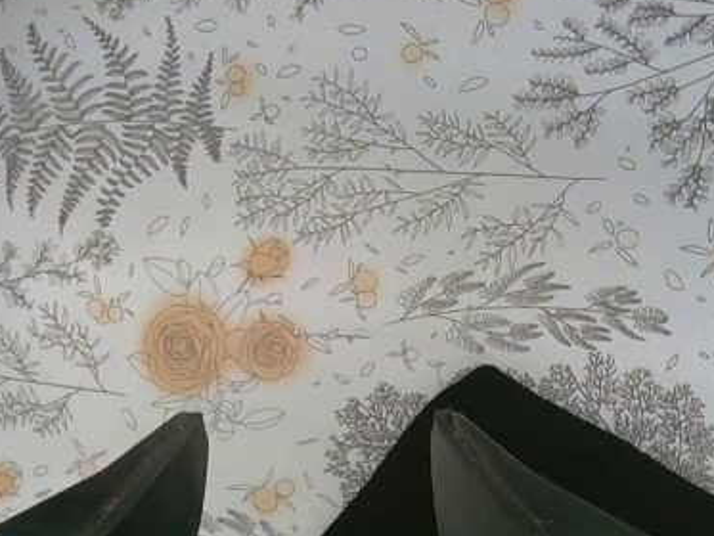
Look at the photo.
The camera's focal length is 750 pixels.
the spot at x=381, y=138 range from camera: 325 millimeters
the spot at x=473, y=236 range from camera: 315 millimeters
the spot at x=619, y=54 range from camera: 307 millimeters
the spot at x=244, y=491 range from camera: 329 millimeters
